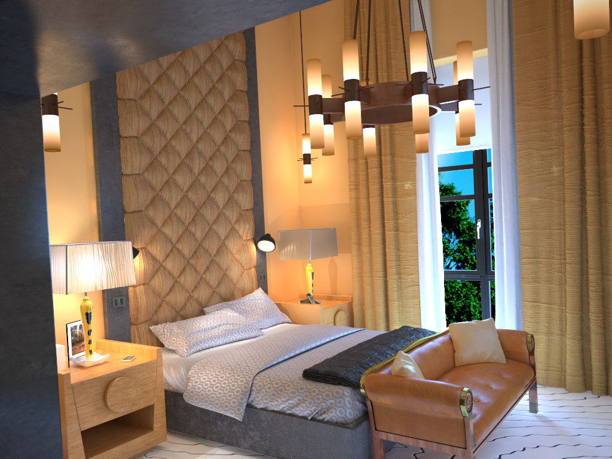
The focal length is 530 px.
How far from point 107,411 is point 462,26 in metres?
4.37

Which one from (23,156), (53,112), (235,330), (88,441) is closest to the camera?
(23,156)

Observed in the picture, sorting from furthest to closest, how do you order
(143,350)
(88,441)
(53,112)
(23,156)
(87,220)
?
(87,220) > (143,350) > (88,441) > (53,112) > (23,156)

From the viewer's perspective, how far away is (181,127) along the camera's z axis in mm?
4602

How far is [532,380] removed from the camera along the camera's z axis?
3833mm

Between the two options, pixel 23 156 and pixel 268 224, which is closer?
pixel 23 156

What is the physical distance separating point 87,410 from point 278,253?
265 cm

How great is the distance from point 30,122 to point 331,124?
1879 mm

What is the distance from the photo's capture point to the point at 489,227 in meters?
5.13

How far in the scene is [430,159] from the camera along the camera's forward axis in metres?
5.07

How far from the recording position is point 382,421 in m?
3.01

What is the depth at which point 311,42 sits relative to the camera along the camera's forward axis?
5893 millimetres

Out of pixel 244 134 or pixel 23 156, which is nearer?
pixel 23 156

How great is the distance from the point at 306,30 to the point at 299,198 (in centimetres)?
187

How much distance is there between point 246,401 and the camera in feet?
11.0

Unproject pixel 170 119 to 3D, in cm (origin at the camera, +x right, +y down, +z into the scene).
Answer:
(-114, -101, 445)

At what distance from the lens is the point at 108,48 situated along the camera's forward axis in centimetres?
178

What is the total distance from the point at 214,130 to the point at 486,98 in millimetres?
2584

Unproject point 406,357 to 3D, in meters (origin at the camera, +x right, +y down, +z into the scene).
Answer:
(0.60, 0.70, 3.19)

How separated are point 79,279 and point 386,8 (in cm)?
385

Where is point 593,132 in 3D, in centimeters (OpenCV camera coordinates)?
(226, -85, 417)

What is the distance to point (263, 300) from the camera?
5073mm

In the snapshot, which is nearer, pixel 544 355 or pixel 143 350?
pixel 143 350
